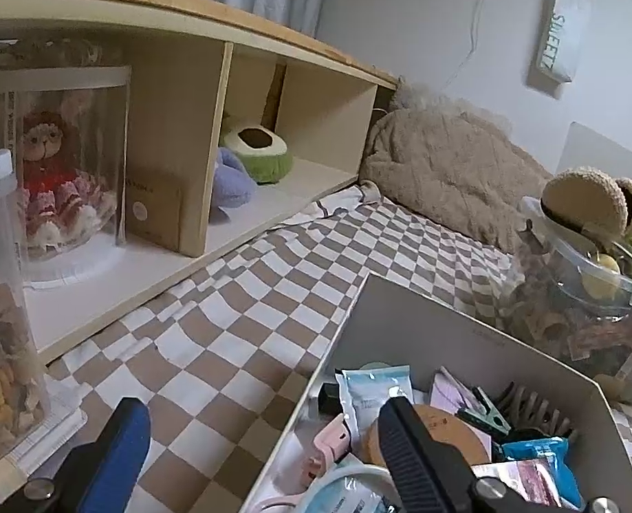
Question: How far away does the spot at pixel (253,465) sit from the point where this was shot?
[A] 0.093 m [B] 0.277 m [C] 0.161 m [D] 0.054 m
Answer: B

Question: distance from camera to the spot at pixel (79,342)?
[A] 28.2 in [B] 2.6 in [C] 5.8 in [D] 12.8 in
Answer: D

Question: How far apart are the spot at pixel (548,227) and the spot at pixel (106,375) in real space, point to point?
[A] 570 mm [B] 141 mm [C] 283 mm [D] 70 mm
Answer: A

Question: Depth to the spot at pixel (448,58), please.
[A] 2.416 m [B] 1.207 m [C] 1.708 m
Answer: B

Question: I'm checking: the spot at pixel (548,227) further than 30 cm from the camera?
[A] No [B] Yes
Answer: B

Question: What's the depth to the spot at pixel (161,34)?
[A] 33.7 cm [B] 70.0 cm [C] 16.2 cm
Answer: A

